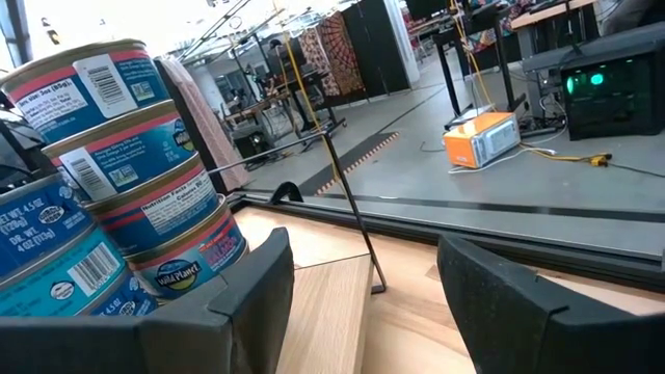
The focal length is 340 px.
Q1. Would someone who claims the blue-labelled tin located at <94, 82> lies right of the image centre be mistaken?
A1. yes

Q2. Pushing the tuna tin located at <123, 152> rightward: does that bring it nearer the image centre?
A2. yes

